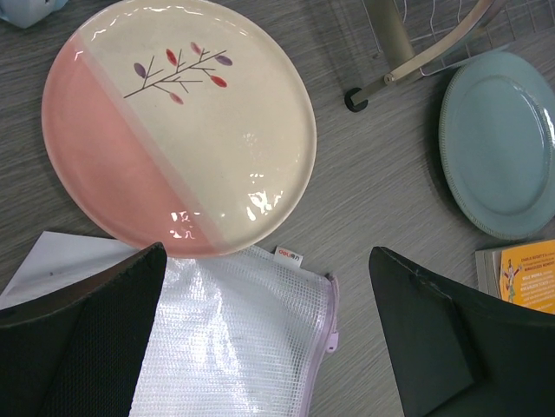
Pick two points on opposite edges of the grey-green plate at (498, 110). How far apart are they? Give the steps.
Physical size: about 21.8 cm
Edges: (496, 52), (496, 236)
Size in pixels = 236 - 52 = 184 px
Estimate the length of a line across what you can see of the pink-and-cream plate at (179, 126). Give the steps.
Physical size: about 21.4 cm
Edges: (42, 128), (315, 128)
Size in pixels = 315 - 42 = 273 px
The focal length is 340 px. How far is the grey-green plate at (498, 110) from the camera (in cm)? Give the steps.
Distance = focal length * physical size / size in pixels = 340 * 21.8 / 184 = 40.3 cm
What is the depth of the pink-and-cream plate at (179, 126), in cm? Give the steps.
Distance = focal length * physical size / size in pixels = 340 * 21.4 / 273 = 26.7 cm
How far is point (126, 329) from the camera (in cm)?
10.7
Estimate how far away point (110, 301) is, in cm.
9.7
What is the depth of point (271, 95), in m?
0.304
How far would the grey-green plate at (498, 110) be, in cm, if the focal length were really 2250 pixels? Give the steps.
Distance = focal length * physical size / size in pixels = 2250 * 21.8 / 184 = 266.6 cm
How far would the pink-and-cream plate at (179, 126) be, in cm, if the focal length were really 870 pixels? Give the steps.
Distance = focal length * physical size / size in pixels = 870 * 21.4 / 273 = 68.2 cm
